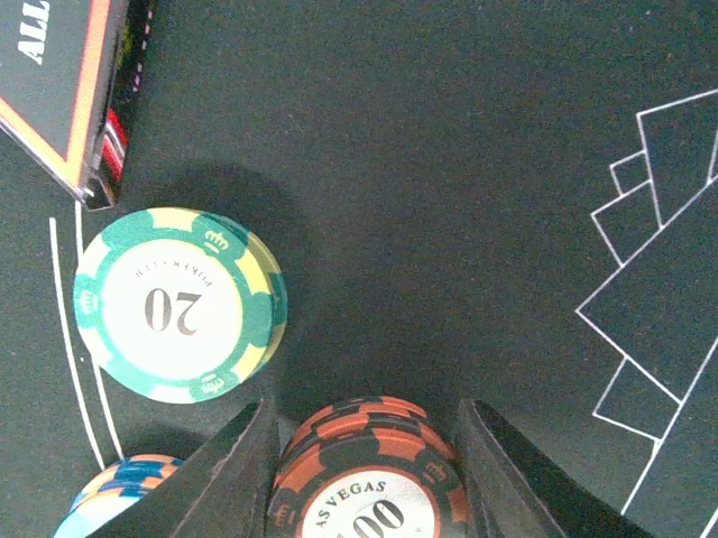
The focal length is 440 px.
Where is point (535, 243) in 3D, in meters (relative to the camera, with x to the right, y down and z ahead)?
(0.039, -0.006, 0.094)

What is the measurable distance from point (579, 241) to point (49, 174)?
0.357ft

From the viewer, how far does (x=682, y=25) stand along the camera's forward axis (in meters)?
0.08

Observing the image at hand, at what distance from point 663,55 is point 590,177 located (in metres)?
0.03

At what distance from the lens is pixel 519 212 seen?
0.09 metres

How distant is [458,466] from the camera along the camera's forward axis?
8.7 cm

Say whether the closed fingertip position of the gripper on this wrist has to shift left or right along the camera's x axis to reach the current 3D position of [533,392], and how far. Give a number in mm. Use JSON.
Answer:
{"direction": "right", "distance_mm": 38}

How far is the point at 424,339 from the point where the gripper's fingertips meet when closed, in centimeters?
2.2

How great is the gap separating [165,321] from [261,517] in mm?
41

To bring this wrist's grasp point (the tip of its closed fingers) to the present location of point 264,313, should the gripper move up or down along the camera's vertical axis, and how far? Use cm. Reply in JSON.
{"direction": "up", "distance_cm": 2.5}

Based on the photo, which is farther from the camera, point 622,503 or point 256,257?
point 622,503

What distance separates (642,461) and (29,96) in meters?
0.15

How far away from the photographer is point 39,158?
0.08m

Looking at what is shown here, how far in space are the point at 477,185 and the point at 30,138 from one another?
0.09m

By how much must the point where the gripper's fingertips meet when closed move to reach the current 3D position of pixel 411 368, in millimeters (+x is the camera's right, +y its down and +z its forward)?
(10, -11, 5)

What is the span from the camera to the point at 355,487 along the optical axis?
3.29 inches

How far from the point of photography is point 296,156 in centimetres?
9.2

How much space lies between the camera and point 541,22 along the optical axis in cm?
8.5

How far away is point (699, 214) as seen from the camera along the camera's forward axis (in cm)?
9.1

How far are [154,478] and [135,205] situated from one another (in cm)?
6.2

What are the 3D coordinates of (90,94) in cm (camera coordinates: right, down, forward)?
(-4.9, -3.3, 8.1)

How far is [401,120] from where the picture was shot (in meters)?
0.09

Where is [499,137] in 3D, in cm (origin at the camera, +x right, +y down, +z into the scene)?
(3.0, -2.7, 9.0)
